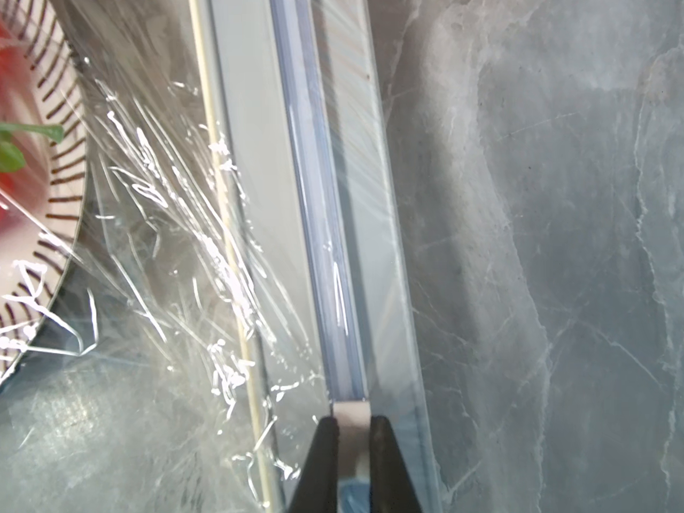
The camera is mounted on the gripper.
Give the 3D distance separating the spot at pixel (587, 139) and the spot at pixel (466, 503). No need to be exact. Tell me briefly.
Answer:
Roughly 19 cm in a straight line.
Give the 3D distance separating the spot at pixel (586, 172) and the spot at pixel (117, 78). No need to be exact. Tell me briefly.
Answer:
Roughly 24 cm in a straight line.
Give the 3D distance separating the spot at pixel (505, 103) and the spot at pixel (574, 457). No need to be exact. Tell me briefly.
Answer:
Roughly 18 cm in a straight line.
